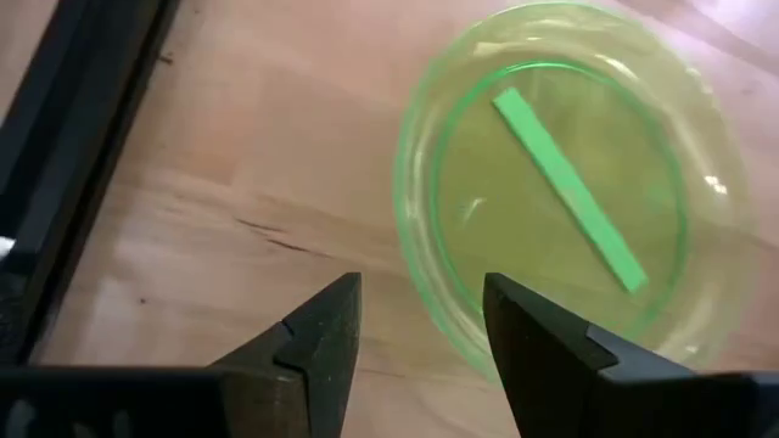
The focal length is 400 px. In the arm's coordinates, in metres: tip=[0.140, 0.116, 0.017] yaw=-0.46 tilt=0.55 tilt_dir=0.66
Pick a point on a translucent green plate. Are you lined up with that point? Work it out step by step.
Translucent green plate: at (621, 102)
Where the gripper would land: (391, 287)
Gap right in the image ≈ 0.115 m
Gap up in the image ≈ 0.087 m
Image right, in the arm's axes = (cos(yaw), sin(yaw)) = (cos(-0.46), sin(-0.46)) = (0.896, -0.444)
Image up, in the arm's axes = (-sin(yaw), cos(yaw)) = (0.444, 0.896)
Move = gap right · image right + gap up · image up = 0.115 · (0.896, -0.444) + 0.087 · (0.444, 0.896) = (0.142, 0.027) m
New position = tip + move = (0.140, 0.116) + (0.142, 0.027) = (0.282, 0.143) m
Distance to move = √(0.142² + 0.027²) = 0.145 m
Lined up (within 0.02 m)? 0.145 ≥ 0.02, so no
